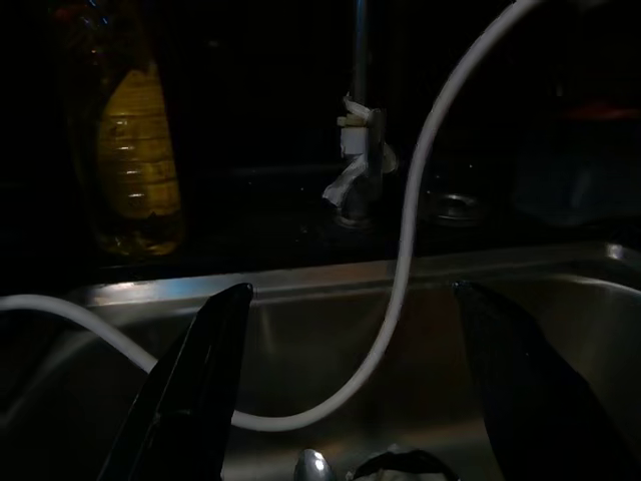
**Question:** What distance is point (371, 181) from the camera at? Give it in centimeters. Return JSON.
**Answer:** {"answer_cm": 32.4}

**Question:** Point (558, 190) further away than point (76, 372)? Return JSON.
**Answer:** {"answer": true}

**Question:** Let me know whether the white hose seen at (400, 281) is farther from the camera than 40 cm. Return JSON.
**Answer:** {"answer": false}

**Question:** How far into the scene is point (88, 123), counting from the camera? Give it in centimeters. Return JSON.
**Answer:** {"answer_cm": 32.5}

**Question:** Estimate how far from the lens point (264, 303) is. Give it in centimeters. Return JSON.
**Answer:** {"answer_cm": 33.3}

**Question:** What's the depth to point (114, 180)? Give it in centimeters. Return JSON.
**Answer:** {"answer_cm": 34.1}

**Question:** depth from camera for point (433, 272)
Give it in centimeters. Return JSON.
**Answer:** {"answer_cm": 35.9}

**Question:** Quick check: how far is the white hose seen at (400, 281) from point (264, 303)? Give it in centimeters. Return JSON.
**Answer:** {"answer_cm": 11.6}

